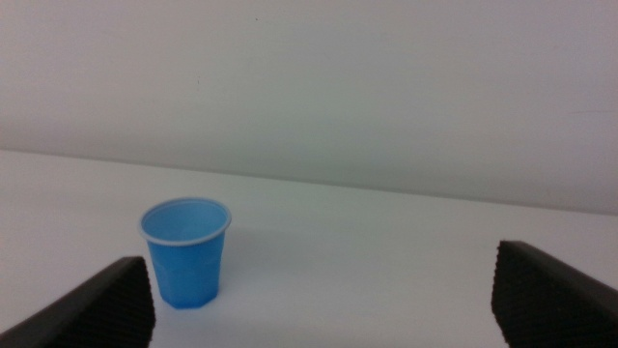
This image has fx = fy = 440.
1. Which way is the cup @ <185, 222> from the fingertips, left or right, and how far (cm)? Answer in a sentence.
The off-center distance of the cup @ <185, 222> from the gripper centerline is 11.5 cm to the left.
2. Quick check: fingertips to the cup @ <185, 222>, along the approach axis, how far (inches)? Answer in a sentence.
The forward offset of the cup @ <185, 222> from the gripper's fingertips along the gripper's axis is 9.7 in.
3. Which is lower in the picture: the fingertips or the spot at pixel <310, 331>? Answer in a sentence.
The spot at pixel <310, 331> is lower in the picture.
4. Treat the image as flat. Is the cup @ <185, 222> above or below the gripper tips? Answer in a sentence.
The cup @ <185, 222> appears above the gripper tips in the image.
